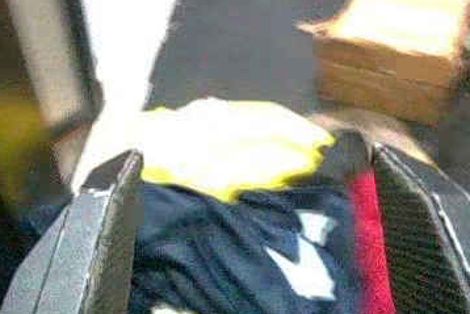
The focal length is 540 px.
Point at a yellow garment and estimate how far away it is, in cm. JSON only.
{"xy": [219, 149], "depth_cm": 47.4}
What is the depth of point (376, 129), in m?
1.30
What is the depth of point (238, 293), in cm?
39.3
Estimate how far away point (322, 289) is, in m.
0.39
